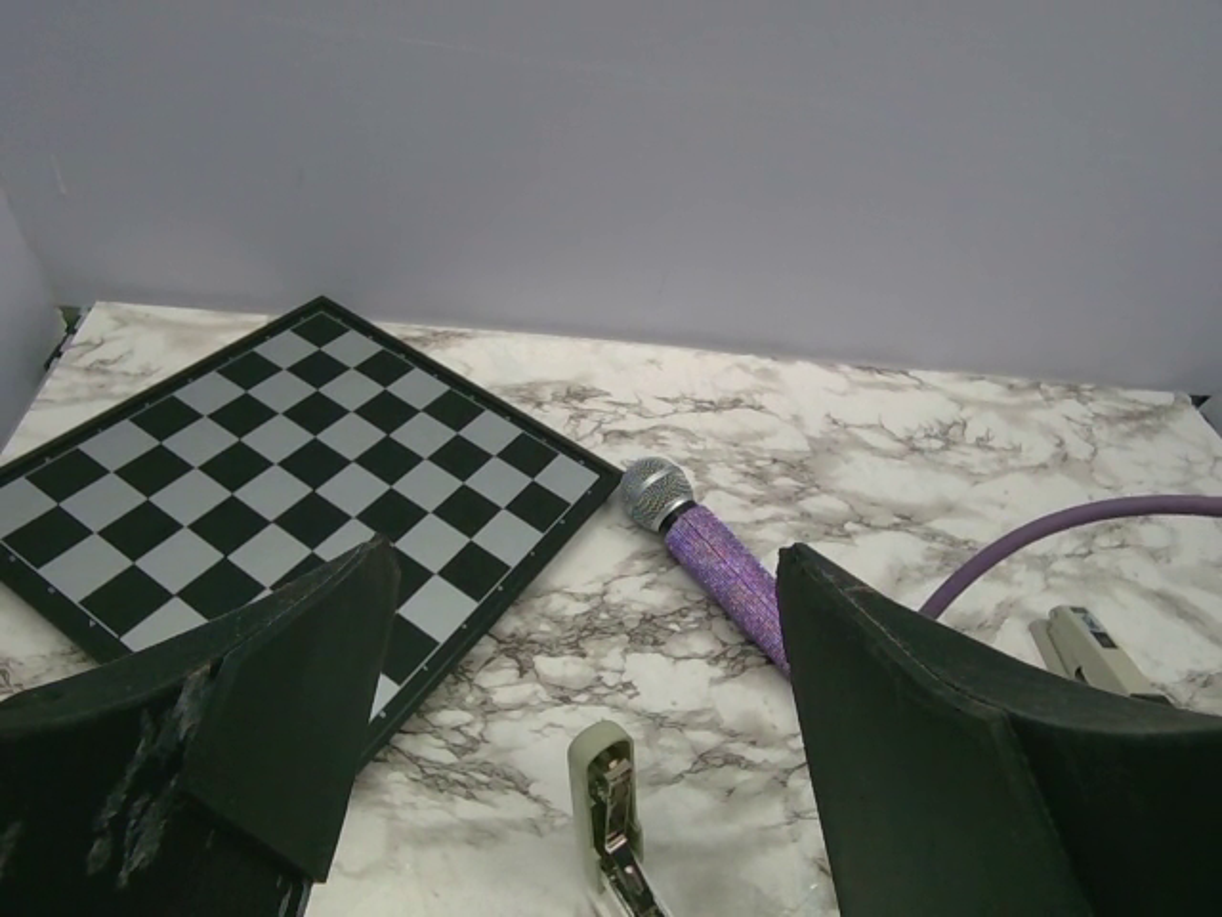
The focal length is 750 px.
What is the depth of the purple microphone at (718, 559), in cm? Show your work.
True size ≈ 4.0 cm
Edges: (697, 581), (738, 541)
Size in pixels = √((738 - 697)² + (581 - 541)²) = 57 px
Depth = focal length · true size / size in pixels = 750 · 4.0 / 57 = 52.6 cm
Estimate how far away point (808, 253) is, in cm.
67.2
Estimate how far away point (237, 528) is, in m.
0.478
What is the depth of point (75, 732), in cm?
6.2
